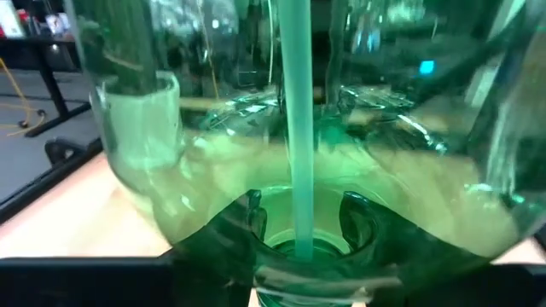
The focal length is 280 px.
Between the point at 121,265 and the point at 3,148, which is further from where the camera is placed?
the point at 3,148

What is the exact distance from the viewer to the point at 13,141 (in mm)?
2328

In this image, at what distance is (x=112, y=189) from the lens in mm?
452

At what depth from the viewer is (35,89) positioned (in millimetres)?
3242

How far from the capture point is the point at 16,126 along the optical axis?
8.354 ft

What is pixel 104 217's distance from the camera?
0.399 meters

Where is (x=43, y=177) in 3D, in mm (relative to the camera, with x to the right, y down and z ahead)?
(-381, 35, 450)

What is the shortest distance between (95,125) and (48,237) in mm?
2655

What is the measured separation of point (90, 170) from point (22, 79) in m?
4.306

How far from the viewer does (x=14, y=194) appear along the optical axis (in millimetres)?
410

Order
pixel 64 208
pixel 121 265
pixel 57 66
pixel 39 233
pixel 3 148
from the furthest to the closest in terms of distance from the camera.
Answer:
pixel 57 66 > pixel 3 148 > pixel 64 208 > pixel 39 233 > pixel 121 265

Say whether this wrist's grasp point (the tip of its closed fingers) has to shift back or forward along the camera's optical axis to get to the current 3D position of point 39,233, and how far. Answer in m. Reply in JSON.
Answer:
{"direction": "forward", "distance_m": 0.261}

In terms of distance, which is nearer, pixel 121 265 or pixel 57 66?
pixel 121 265

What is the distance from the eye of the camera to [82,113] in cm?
280.8

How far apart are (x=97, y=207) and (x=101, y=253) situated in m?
0.096

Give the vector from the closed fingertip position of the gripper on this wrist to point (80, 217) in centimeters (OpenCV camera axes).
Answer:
(-29.4, 6.9, 28.9)

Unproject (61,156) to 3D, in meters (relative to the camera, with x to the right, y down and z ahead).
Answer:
(-0.398, 0.000, 0.510)

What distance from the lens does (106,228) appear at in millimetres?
380

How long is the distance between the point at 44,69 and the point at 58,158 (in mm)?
2692

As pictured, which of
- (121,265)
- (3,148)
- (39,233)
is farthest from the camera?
(3,148)

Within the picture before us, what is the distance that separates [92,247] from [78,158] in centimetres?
22.3

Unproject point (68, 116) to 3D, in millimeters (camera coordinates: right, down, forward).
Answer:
(-2056, -398, 2718)

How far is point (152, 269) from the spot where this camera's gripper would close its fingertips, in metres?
0.080

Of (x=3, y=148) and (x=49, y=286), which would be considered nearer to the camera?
(x=49, y=286)

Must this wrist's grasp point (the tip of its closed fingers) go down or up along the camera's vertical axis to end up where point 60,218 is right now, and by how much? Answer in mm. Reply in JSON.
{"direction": "down", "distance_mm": 71}

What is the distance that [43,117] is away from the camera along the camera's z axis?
2.687m

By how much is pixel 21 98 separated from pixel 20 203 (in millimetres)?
3723
